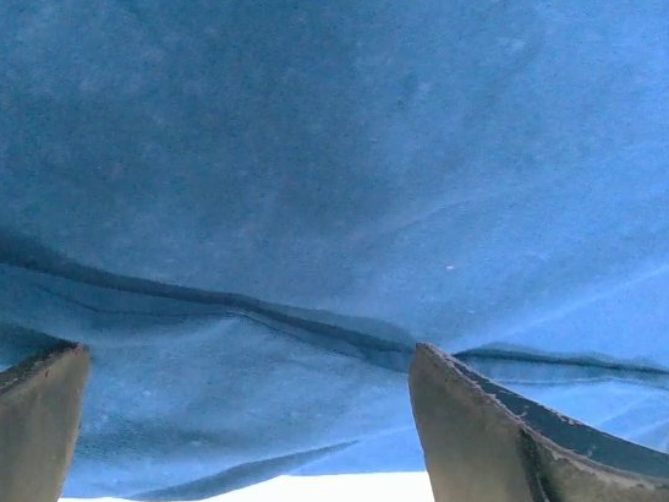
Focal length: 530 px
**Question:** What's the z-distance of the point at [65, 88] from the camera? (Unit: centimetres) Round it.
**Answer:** about 10 centimetres

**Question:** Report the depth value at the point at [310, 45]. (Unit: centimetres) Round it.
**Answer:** about 11 centimetres

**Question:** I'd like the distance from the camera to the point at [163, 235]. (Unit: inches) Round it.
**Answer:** about 5 inches

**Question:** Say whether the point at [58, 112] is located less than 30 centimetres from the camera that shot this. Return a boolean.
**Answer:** true

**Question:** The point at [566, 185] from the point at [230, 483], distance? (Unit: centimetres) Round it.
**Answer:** about 16 centimetres

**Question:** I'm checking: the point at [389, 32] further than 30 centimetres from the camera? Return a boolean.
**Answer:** false

